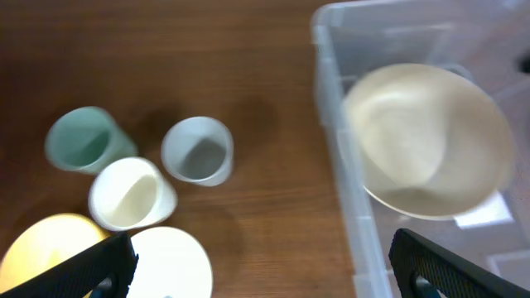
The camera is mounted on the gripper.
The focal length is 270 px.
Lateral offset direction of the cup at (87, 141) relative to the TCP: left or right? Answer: left
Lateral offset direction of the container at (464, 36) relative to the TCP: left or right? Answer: right
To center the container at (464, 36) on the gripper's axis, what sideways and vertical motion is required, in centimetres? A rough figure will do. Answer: right by 27 cm, up by 5 cm
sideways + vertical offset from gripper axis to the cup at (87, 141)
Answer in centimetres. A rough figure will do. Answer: left by 24 cm, down by 8 cm
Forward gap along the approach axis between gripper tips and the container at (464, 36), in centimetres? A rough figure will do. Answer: approximately 32 cm
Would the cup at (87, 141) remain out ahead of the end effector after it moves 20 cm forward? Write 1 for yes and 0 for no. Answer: 1
